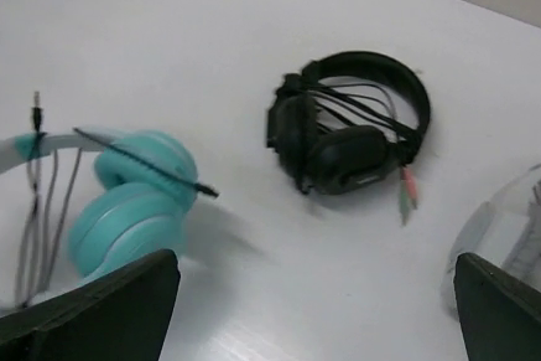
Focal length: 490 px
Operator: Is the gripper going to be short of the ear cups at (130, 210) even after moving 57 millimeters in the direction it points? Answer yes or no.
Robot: yes
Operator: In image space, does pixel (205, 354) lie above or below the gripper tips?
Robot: below
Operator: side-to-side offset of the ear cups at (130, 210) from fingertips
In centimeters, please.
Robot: 13.9 left
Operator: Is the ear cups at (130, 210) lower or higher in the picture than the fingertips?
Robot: higher
